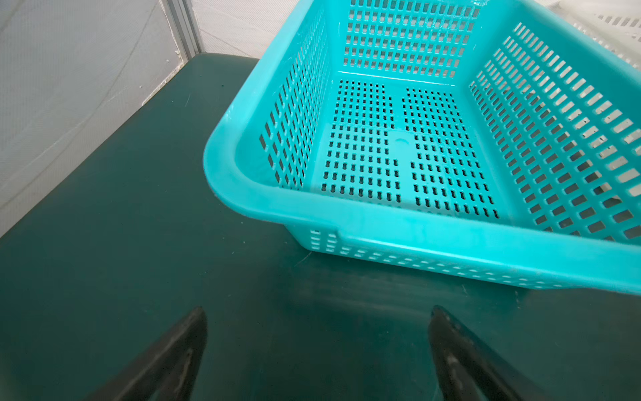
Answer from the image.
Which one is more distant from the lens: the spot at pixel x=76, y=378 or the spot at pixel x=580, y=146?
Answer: The spot at pixel x=580, y=146.
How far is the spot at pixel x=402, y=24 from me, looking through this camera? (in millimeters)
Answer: 306 mm.
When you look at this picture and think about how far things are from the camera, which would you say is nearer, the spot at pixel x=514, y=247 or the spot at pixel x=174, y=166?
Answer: The spot at pixel x=514, y=247.
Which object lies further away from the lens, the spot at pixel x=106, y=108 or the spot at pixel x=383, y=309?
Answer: The spot at pixel x=106, y=108.
